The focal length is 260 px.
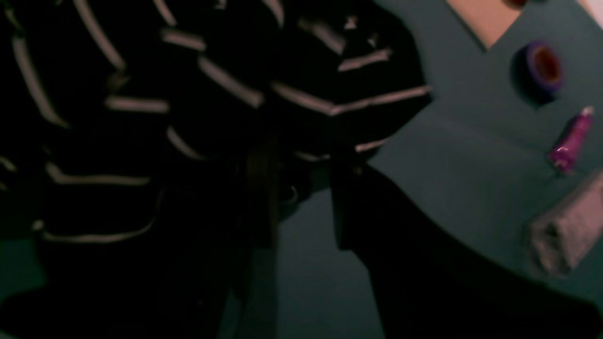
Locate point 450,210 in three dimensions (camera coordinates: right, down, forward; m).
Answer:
(0.115, 0.031, 0.200)

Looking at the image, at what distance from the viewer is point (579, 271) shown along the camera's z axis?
0.23 m

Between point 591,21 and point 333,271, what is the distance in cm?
43.0

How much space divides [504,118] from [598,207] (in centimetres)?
12.0

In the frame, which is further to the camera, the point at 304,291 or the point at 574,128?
the point at 574,128

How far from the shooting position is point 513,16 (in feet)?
0.85

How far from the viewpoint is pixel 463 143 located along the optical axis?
21.4 centimetres

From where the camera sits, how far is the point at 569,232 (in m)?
0.21

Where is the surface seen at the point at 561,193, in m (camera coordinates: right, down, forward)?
(0.245, 0.022, 0.240)

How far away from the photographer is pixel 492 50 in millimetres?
241

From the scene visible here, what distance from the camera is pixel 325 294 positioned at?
0.16 m

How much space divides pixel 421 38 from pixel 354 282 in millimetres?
203

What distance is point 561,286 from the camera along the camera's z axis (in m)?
0.23

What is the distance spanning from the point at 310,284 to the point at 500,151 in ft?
0.66

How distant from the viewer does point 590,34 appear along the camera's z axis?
0.29 m

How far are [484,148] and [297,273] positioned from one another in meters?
0.19

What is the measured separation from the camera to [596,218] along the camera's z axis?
22.7 cm

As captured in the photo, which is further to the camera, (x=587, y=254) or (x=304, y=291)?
(x=587, y=254)

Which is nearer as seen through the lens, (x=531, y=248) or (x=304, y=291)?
(x=304, y=291)

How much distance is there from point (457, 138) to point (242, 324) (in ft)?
0.69

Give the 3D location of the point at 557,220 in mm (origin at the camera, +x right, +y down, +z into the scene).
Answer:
(212, 42, 212)
